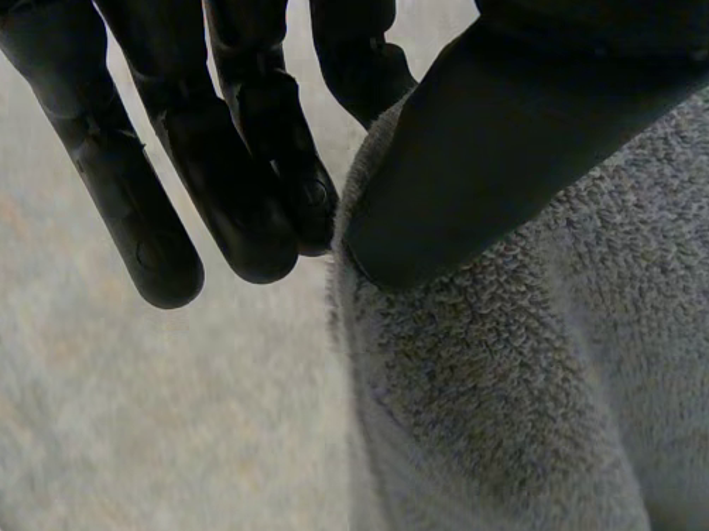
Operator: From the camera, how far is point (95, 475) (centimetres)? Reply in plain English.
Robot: From the viewpoint of this photo, point (95, 475) is 64.6 centimetres away.
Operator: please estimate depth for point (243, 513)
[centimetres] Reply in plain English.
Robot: Measured from the camera, point (243, 513) is 67.4 centimetres away.
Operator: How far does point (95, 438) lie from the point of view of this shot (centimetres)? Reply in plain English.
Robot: The camera is separated from point (95, 438) by 65.2 centimetres.
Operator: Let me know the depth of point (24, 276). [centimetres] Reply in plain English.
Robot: In this image, the depth of point (24, 276) is roughly 65.9 centimetres.
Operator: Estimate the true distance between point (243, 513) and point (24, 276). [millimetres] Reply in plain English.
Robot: Straight-line distance, point (243, 513) to point (24, 276): 401 millimetres.
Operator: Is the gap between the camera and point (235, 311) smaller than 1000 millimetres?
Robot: yes
